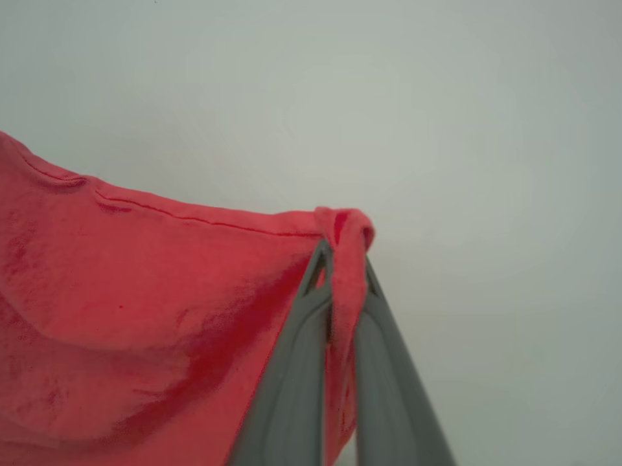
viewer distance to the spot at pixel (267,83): 321 millimeters
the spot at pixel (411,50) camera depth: 264 millimeters
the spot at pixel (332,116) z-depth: 307 millimeters
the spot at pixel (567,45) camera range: 221 millimeters
